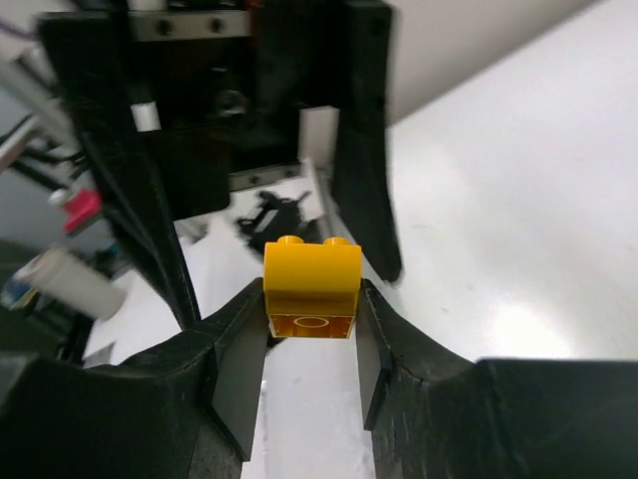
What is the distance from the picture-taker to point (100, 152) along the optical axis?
0.141m

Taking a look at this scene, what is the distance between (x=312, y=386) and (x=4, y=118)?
2.206m

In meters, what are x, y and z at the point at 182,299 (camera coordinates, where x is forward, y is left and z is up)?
(0.162, 0.055, -0.024)

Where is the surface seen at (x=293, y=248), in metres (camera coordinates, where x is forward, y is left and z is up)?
(0.129, 0.008, -0.003)

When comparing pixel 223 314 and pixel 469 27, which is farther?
pixel 469 27

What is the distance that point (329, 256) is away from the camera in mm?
128

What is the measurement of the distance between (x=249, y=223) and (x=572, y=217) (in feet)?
1.262

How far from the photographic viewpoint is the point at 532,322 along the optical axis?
39.3 cm

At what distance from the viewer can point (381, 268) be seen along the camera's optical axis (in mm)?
194

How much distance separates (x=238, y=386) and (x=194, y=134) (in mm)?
121

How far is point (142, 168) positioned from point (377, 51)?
11.1 cm

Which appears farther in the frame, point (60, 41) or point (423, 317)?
point (423, 317)

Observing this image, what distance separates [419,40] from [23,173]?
1255mm

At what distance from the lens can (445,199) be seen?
55.7 centimetres

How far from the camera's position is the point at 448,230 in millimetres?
522

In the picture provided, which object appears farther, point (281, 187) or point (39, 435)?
point (281, 187)

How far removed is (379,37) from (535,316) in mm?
340

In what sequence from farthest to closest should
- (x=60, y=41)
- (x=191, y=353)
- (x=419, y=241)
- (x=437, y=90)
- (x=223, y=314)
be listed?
(x=437, y=90), (x=419, y=241), (x=60, y=41), (x=223, y=314), (x=191, y=353)

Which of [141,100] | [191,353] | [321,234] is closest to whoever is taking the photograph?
[191,353]

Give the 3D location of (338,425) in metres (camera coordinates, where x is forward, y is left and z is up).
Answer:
(0.440, -0.022, -0.208)

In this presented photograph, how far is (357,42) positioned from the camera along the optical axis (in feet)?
0.553

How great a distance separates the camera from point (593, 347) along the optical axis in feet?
1.153

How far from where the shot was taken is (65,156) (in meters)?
1.224
